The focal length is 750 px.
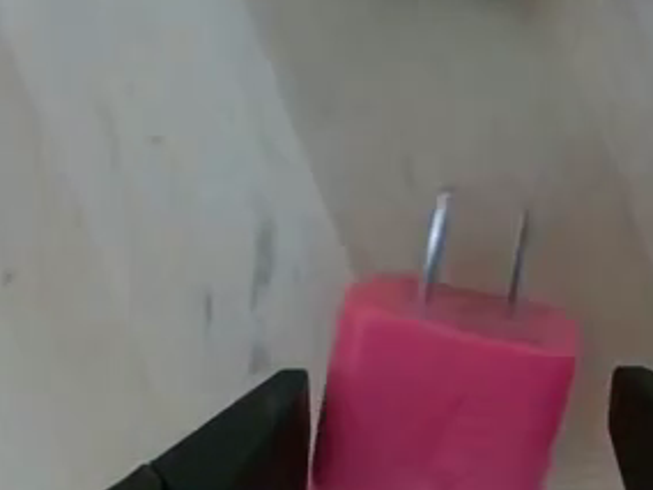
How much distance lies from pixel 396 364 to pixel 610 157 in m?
0.058

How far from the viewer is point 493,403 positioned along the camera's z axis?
0.087 meters

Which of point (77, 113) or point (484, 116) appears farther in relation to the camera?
point (77, 113)

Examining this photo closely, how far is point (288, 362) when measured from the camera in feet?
0.462

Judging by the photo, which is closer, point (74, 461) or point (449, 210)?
point (449, 210)

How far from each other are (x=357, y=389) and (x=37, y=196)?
0.297 ft

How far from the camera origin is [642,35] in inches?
4.61

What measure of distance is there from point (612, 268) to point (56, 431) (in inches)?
4.55

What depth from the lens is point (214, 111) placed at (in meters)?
0.139

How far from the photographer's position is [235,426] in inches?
3.35

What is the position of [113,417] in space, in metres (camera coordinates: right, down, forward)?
(-0.043, 0.035, 0.154)

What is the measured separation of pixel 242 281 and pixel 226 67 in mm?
39

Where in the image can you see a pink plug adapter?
(444, 445)

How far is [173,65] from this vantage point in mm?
141

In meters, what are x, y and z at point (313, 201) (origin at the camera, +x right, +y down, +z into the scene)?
(-0.002, -0.008, 0.136)

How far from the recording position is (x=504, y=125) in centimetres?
12.5

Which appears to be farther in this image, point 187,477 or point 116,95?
point 116,95

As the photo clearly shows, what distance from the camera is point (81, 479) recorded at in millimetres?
158
